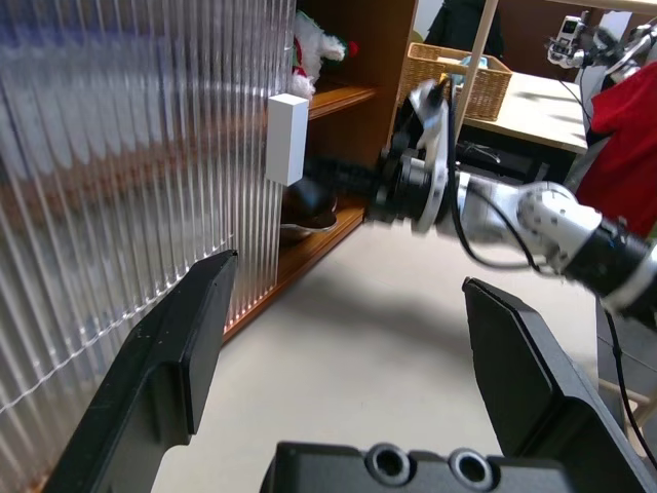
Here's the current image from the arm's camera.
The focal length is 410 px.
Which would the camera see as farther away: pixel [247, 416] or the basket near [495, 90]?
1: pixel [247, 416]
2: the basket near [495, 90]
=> 2
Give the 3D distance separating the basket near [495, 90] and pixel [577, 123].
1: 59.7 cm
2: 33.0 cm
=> 2
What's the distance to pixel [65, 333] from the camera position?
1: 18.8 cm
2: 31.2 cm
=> 1
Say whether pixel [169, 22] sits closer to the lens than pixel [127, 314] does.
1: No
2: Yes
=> 2
